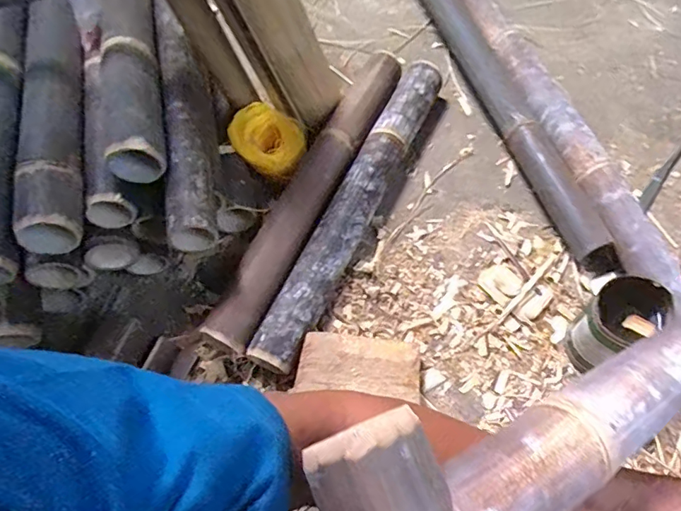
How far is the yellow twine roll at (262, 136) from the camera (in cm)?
87.1
